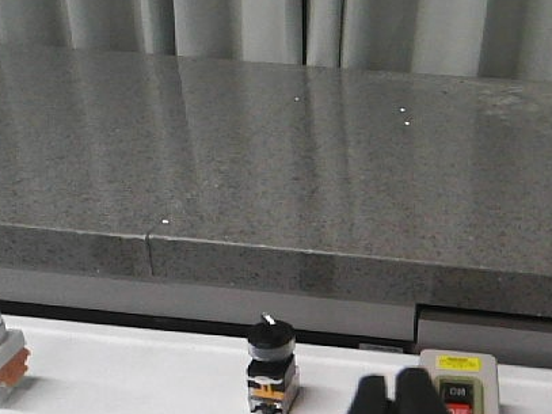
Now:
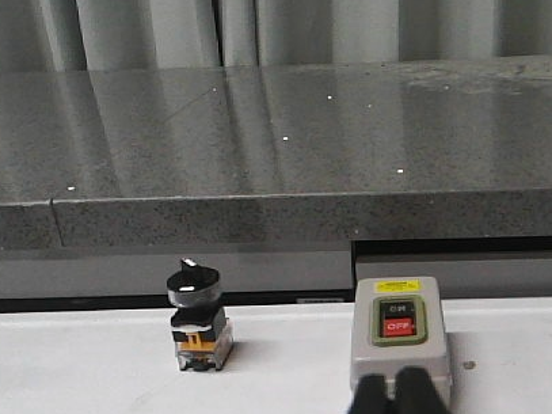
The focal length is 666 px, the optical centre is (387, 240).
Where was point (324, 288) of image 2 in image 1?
[386, 337]
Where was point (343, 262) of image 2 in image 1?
[407, 316]
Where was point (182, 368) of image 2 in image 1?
[252, 410]
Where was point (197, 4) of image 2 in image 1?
[286, 1]
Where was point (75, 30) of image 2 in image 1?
[167, 13]
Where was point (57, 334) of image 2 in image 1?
[141, 354]
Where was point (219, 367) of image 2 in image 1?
[285, 413]
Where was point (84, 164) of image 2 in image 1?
[176, 189]
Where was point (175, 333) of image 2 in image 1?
[250, 381]
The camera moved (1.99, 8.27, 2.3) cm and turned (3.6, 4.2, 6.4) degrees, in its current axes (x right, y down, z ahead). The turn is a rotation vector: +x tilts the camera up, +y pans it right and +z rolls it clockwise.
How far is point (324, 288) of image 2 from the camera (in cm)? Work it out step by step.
Match in image 1: (386, 337)
Lens distortion: small
Without the rotation = (386, 337) rotated by (-3.6, -4.2, -6.4) degrees = (350, 383)
Parallax in y = 383 - 288 = 95 px
Pixels from centre = 383 - 240 = 143 px
Depth = (focal length * move down - pixels from centre * move ahead) / parallax = (666 * 8.27 - 143 * 2.3) / 95 = (5507.82 - 328.9) / 95 = 5178.92 / 95 = 54.5 cm
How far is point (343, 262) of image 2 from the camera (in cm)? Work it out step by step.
Match in image 1: (407, 316)
Lens distortion: small
Without the rotation = (407, 316) rotated by (-3.6, -4.2, -6.4) degrees = (369, 359)
Parallax in y = 359 - 262 = 97 px
Pixels from centre = 359 - 240 = 119 px
Depth = (focal length * move down - pixels from centre * move ahead) / parallax = (666 * 8.27 - 119 * 2.3) / 97 = (5507.82 - 273.7) / 97 = 5234.12 / 97 = 54.0 cm
